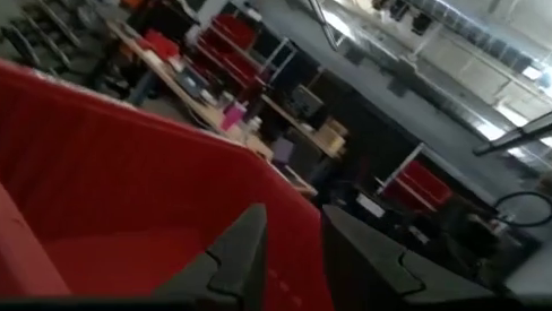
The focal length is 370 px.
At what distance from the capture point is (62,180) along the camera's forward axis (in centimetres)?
38.3

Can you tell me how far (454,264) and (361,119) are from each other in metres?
4.64

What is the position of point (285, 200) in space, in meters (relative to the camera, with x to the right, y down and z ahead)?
(0.017, 0.083, 0.671)

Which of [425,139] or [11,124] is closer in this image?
[11,124]

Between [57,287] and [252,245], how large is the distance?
0.417 ft

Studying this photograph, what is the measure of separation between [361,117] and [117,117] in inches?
190.82

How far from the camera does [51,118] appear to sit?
33.2cm

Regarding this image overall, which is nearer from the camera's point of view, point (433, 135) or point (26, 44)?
point (26, 44)

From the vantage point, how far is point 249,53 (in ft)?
17.11

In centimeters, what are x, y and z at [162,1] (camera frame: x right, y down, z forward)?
(-86.9, -117.4, 277.0)

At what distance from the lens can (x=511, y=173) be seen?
184.28 inches

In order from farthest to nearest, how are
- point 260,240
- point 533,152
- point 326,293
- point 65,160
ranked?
point 533,152, point 326,293, point 65,160, point 260,240

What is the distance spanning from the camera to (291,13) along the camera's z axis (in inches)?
209.93

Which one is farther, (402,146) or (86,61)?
(402,146)

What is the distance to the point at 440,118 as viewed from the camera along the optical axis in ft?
16.13

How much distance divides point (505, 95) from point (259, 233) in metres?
4.75

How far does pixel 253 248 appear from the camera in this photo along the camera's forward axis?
75 millimetres

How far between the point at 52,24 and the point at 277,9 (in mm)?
3314

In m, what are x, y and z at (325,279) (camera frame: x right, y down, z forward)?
(0.084, 0.214, 0.627)

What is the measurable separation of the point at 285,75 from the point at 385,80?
4.486 ft

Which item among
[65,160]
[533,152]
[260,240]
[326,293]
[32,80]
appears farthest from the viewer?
[533,152]

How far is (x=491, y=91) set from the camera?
4.11 m

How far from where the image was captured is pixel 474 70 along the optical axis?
419.1 centimetres
